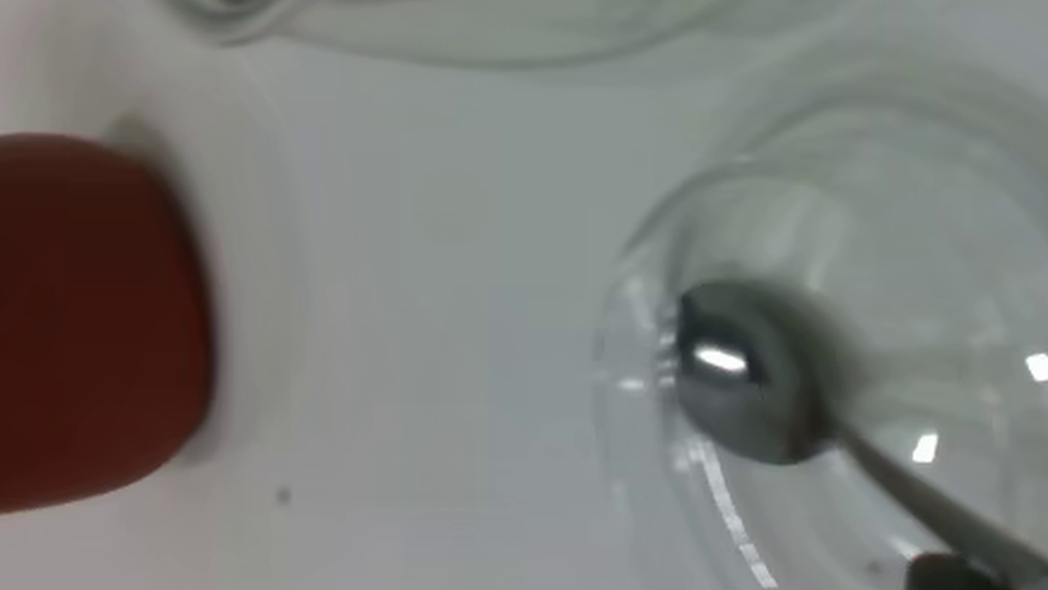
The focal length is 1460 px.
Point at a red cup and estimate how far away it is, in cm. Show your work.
Position in the image: (63, 367)
Opposite edges: (62, 138), (62, 502)
Apparent span = 502 − 138 = 364 px
Actual span ≈ 9.0 cm
Depth = focal length × actual span / apparent span = 1460 × 9.0 / 364 = 36.1 cm
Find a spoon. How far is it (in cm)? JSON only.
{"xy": [760, 372], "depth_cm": 21.2}
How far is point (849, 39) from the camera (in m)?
0.20
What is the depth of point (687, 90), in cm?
22.6
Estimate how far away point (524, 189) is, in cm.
26.2
